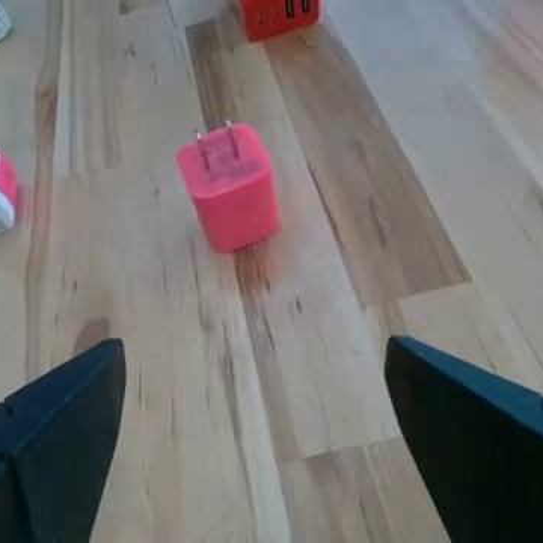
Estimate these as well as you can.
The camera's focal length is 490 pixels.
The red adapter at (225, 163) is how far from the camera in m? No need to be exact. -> 0.19
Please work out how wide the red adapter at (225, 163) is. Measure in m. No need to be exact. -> 0.03
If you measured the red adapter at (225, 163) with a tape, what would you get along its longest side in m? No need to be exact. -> 0.05
